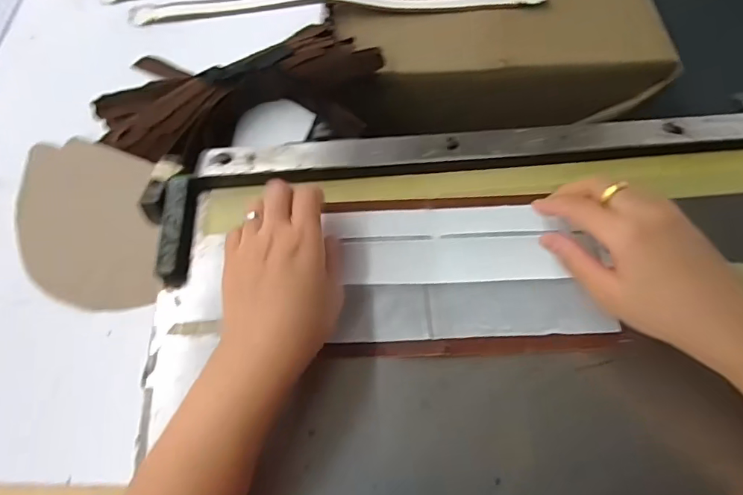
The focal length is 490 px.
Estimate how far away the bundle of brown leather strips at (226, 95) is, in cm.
57.9
